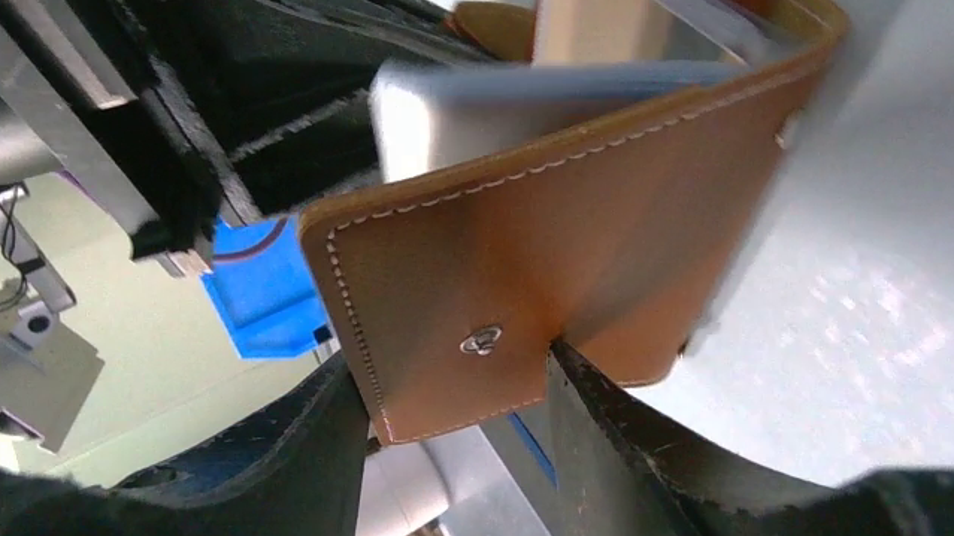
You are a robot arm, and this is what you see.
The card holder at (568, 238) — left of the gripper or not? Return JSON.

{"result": false}

